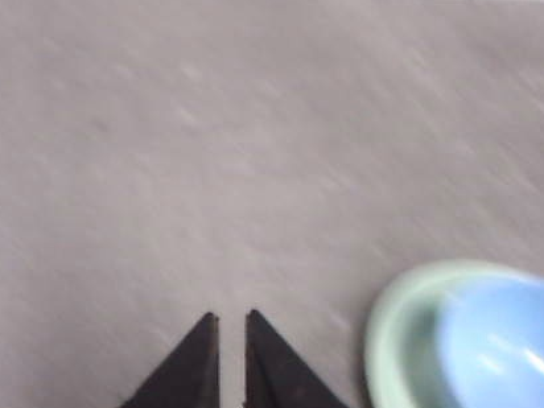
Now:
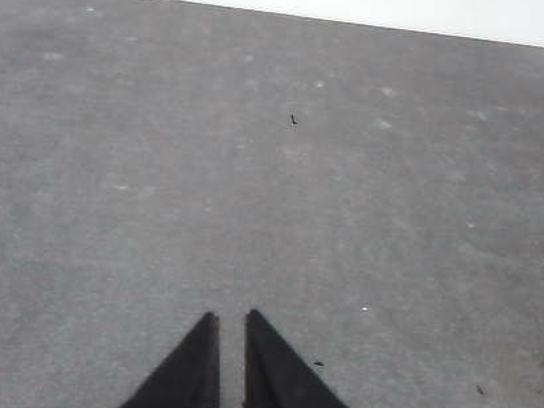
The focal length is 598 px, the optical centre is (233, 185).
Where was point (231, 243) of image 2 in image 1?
[46, 291]
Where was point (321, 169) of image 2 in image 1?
[128, 186]
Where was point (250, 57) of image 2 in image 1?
[57, 48]
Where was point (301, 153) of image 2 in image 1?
[110, 170]
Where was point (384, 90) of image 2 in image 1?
[190, 74]
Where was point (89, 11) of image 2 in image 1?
out of view
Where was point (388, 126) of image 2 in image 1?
[192, 120]
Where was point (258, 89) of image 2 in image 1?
[67, 92]
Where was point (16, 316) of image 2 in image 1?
out of view
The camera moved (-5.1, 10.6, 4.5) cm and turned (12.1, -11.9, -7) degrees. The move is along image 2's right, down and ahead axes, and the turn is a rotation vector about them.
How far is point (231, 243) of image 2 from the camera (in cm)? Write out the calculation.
In image 1: (46, 291)
Lens distortion: small
With the camera's turn undone = (46, 291) rotated by (-12.1, 11.9, 7) degrees = (150, 403)
Shift in y = 403 - 243 = 160 px
Pixels from centre = 403 - 185 = 218 px
Depth = (focal length × move down - pixels from centre × move ahead) / shift = (598 × 10.6 - 218 × 4.5) / 160 = (6338.8 - 981) / 160 = 5357.8 / 160 = 33.5 cm
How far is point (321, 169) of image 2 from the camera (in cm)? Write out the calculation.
In image 1: (128, 186)
Lens distortion: small
With the camera's turn undone = (128, 186) rotated by (-12.1, 11.9, 7) degrees = (245, 308)
Shift in y = 308 - 169 = 139 px
Pixels from centre = 308 - 185 = 123 px
Depth = (focal length × move down - pixels from centre × move ahead) / shift = (598 × 10.6 - 123 × 4.5) / 139 = (6338.8 - 553.5) / 139 = 5785.3 / 139 = 41.6 cm
